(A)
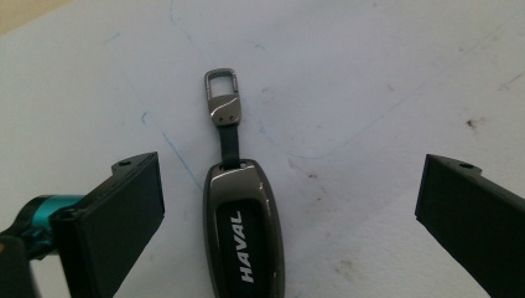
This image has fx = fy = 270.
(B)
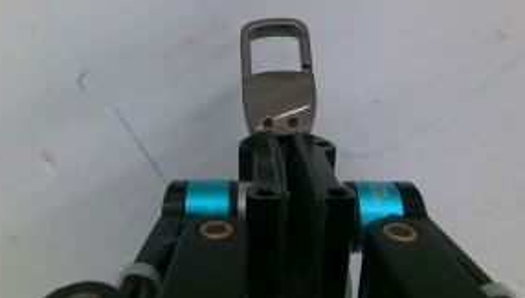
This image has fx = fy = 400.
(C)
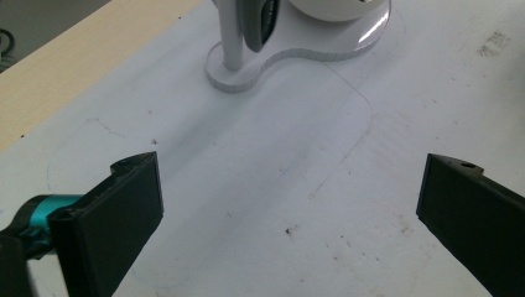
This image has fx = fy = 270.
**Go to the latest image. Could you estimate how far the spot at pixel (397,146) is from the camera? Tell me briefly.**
11.2 inches or so.

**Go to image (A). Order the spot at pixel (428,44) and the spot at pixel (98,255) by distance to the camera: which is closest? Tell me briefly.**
The spot at pixel (98,255) is nearer the lens.

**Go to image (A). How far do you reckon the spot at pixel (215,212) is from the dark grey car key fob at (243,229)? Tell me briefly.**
I'd say 0.7 inches.

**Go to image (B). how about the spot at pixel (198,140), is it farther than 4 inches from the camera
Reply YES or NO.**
YES.

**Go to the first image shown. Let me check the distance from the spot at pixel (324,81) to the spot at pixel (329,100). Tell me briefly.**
Somewhere around 0.6 inches.

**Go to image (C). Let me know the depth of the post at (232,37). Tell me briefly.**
I'd say 9.2 inches.

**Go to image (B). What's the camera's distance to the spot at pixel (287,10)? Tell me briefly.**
Maybe 6.4 inches.

